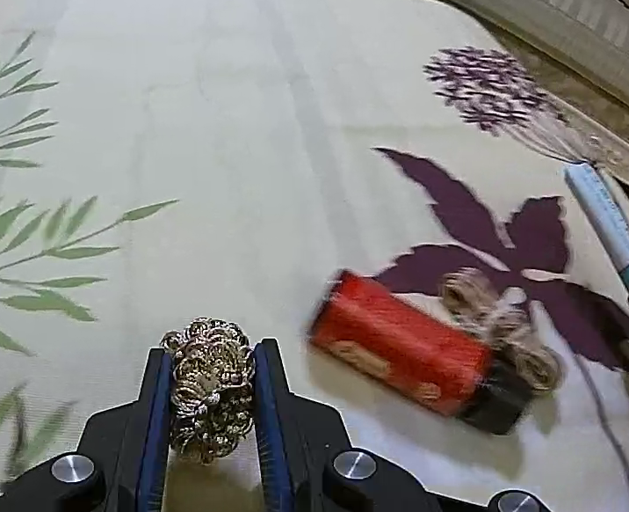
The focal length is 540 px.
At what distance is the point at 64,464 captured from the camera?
0.237 feet

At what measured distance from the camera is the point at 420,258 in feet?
0.662

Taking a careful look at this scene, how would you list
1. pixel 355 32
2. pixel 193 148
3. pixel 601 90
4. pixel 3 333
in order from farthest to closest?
1. pixel 601 90
2. pixel 355 32
3. pixel 193 148
4. pixel 3 333

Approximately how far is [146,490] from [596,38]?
5.151 feet

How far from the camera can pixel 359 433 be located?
0.149 meters

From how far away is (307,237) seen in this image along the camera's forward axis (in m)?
0.194

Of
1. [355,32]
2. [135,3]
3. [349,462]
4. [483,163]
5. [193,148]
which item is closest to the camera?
[349,462]

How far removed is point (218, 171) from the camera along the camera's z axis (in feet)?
0.672

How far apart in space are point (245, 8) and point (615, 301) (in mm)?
266

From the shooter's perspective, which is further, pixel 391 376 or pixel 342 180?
pixel 342 180

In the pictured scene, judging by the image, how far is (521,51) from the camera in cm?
141.7

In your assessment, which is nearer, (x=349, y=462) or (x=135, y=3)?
(x=349, y=462)

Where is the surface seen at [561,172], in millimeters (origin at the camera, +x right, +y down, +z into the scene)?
(137, -43, 271)

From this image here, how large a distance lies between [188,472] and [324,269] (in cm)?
8.4

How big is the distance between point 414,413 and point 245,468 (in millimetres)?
54

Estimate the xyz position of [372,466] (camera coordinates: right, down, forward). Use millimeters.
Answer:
(10, 33, 81)

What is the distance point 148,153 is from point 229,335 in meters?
0.109

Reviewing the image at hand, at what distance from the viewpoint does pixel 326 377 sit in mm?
158

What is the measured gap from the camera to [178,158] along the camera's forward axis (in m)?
0.203

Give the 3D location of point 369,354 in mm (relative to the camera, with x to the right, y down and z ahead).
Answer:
(16, 28, 155)

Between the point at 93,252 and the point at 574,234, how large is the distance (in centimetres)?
21.2

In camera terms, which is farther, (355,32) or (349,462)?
(355,32)

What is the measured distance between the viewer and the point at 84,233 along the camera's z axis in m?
0.168
